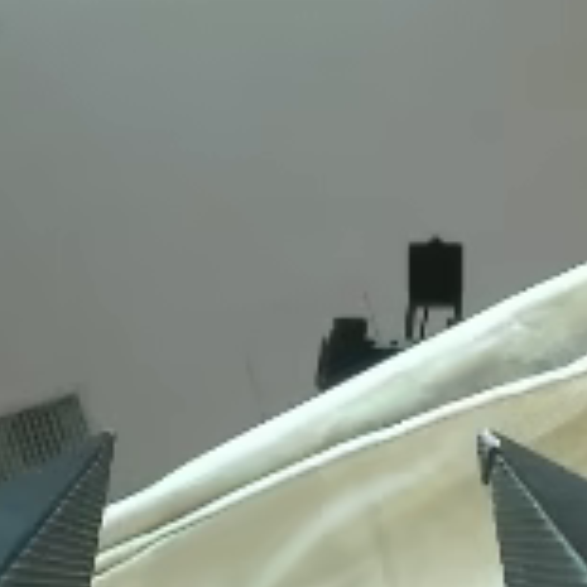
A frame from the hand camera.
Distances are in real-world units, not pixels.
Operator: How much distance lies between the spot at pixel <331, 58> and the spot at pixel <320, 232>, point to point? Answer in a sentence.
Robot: The spot at pixel <331, 58> and the spot at pixel <320, 232> are 6.8 cm apart.
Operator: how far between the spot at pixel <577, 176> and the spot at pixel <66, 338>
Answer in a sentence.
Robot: The real-world distance between the spot at pixel <577, 176> and the spot at pixel <66, 338> is approximately 21.7 cm.
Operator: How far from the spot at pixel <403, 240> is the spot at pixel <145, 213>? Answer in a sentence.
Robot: The direct distance between the spot at pixel <145, 213> and the spot at pixel <403, 240> works out to 10.6 cm.
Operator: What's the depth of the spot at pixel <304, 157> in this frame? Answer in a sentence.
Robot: From the viewpoint of this photo, the spot at pixel <304, 157> is 36.2 cm away.
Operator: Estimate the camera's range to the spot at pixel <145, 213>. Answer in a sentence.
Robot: The spot at pixel <145, 213> has a depth from the camera of 37.6 cm.
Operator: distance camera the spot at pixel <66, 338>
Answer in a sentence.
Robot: Along the camera's viewing axis, the spot at pixel <66, 338> is 38.4 cm out.
